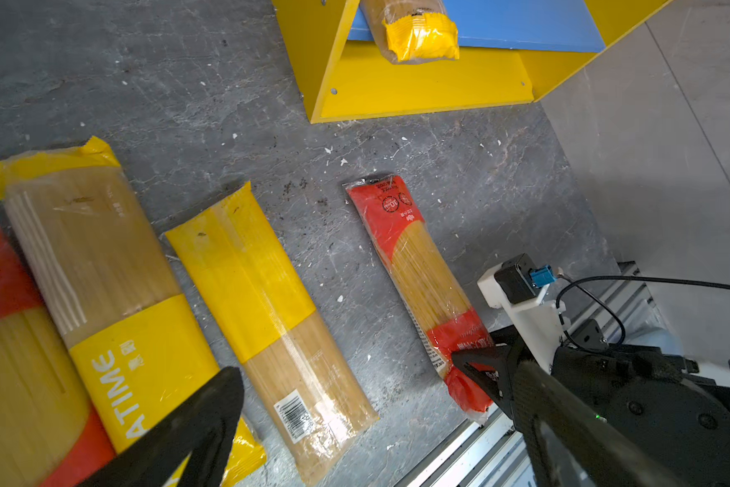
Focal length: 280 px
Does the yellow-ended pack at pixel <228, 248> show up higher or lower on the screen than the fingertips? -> In the image, the yellow-ended pack at pixel <228, 248> appears higher than the fingertips.
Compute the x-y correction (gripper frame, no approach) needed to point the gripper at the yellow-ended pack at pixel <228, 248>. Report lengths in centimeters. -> Go 14.6 cm left and 5.7 cm down.
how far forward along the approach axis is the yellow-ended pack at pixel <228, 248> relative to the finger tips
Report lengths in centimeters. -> I'd say 17.6 cm.
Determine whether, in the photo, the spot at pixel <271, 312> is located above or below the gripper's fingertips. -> In the photo, the spot at pixel <271, 312> is above the gripper's fingertips.
